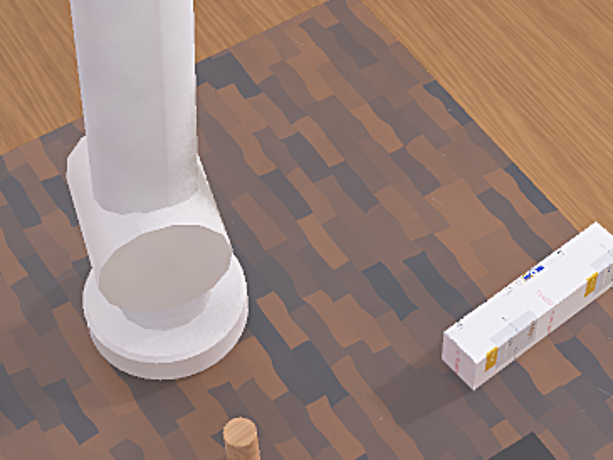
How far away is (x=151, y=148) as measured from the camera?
39.28 inches

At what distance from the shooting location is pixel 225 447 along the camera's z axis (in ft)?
3.636

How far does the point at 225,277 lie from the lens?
1.209 m

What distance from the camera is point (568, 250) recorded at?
3.941ft

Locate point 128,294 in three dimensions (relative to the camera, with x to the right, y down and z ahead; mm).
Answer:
(-137, 50, 1094)

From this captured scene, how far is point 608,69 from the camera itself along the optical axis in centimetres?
263.4

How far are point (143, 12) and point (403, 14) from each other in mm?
1887

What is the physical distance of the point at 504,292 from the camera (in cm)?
117.8

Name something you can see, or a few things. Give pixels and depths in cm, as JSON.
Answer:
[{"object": "box", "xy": [533, 304], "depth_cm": 117.0}, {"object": "cylinder", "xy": [242, 447], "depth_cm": 109.4}]

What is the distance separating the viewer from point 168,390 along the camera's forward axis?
3.889 feet

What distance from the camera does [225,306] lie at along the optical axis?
3.909ft

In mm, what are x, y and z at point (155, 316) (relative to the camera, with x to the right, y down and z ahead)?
(-124, 71, 1163)
